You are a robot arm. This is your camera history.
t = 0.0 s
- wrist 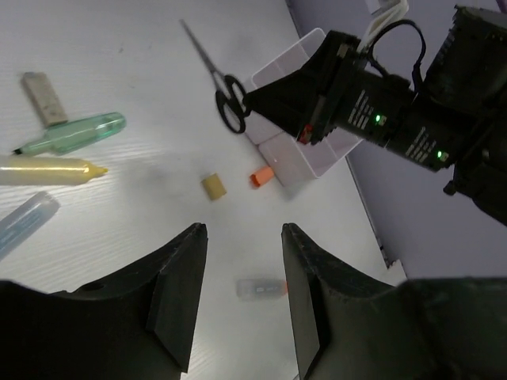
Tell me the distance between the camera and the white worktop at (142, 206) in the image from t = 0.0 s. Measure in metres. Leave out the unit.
0.359
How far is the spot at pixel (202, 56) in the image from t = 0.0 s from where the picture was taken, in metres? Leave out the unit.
0.488
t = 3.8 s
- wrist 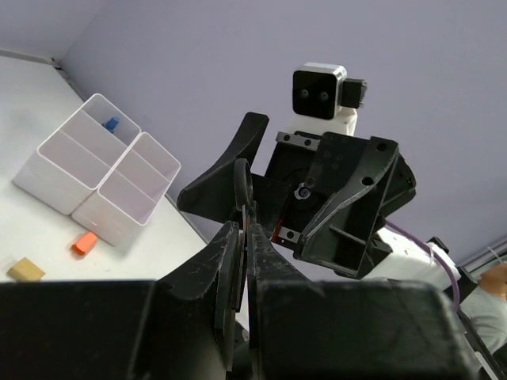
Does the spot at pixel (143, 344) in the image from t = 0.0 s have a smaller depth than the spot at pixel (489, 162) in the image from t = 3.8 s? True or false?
true
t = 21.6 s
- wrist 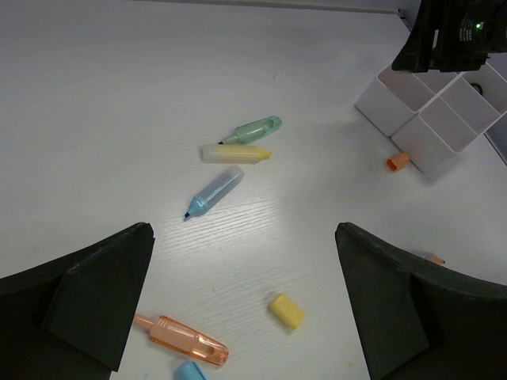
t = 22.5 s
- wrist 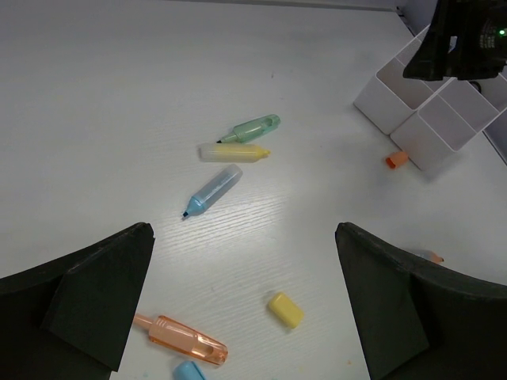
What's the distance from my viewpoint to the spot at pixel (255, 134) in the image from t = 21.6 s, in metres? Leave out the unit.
0.470
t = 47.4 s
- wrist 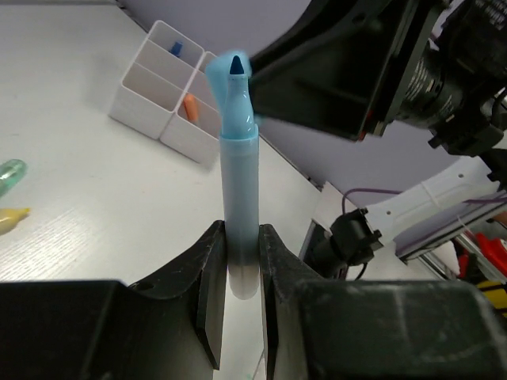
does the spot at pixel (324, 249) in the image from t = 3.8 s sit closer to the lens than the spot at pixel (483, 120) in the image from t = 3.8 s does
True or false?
true
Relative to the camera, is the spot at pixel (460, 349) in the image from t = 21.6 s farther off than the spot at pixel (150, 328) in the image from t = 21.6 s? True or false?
false
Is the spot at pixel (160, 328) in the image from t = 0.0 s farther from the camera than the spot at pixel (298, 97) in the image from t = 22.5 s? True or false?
false
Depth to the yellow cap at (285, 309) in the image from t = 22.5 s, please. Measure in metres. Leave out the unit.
0.362
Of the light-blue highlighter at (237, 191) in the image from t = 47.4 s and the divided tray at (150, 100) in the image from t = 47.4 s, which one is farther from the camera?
divided tray
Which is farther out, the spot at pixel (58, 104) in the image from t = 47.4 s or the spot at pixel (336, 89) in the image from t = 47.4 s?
spot at pixel (58, 104) in the image from t = 47.4 s
